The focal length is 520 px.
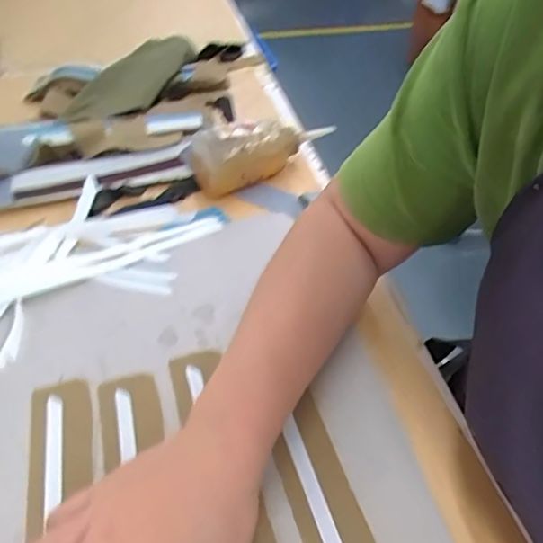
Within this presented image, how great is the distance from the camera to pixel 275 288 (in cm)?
33.6

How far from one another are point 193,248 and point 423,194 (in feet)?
0.795

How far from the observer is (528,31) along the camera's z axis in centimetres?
22.6

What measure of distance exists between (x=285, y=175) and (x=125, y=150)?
177 millimetres

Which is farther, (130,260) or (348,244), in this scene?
(130,260)

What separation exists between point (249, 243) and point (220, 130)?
122mm

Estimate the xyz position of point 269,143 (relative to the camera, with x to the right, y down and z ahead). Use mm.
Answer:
(-2, -134, 543)

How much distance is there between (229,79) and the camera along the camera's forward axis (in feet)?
2.522

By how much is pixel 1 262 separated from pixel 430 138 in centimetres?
37.0

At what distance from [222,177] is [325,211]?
19.7 cm

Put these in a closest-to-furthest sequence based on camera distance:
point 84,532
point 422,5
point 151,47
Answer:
point 84,532 < point 151,47 < point 422,5

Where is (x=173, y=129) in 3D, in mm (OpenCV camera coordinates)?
(-114, -167, 606)

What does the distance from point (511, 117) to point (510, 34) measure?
36 mm

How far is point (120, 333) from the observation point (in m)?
0.409

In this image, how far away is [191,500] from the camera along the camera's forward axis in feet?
0.858

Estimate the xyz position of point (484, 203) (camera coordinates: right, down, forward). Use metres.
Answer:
(0.117, -0.037, 0.286)

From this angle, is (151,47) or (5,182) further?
(151,47)

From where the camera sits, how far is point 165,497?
10.27 inches

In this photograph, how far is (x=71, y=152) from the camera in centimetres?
59.7

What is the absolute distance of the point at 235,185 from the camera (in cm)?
53.5

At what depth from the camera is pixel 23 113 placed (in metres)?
0.774

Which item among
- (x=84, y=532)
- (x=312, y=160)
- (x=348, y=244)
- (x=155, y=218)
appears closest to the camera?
(x=84, y=532)

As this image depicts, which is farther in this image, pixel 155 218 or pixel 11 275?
pixel 155 218
